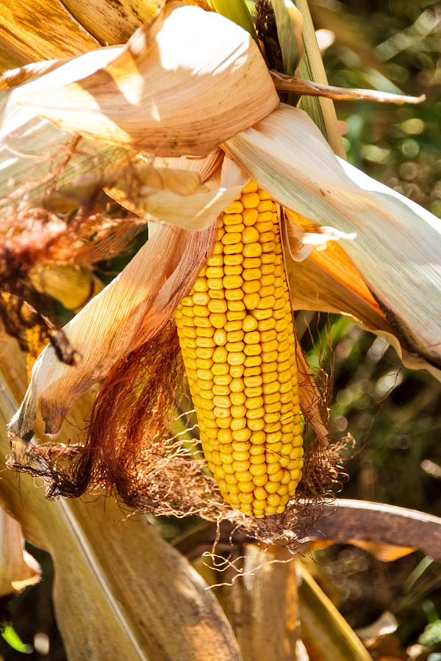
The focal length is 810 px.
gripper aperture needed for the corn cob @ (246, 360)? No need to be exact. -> About 0.05 m
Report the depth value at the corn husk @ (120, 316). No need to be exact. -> About 0.41 m
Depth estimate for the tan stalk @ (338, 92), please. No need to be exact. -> About 0.36 m
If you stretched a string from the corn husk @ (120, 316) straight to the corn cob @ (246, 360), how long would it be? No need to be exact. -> About 0.07 m
